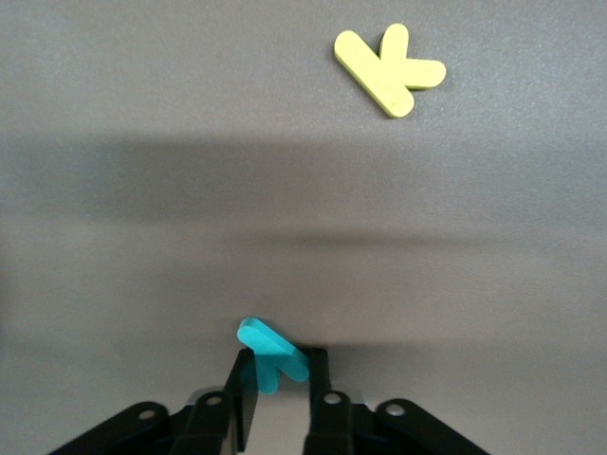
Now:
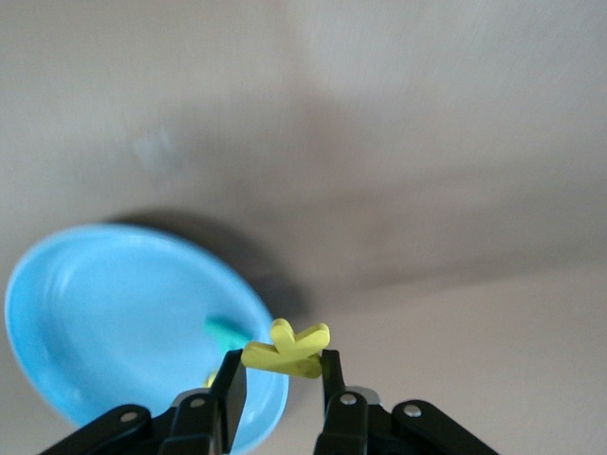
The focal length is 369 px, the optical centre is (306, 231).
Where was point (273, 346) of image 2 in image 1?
moved
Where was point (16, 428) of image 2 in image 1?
out of view
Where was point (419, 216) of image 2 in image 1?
[158, 101]
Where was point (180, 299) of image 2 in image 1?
out of view
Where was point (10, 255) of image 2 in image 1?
out of view
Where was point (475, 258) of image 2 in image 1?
[233, 193]
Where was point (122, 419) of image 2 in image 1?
on the gripper
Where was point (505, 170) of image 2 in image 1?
[289, 55]
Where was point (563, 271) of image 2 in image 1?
[353, 244]
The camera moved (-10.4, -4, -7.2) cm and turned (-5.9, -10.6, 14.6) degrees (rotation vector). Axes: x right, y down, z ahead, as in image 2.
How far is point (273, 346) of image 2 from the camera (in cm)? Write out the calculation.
In image 1: it moved, so can't triangulate
Estimated depth: about 15.8 cm
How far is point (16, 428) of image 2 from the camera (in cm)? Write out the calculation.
In image 1: out of view, so can't triangulate
Estimated depth: about 33.5 cm
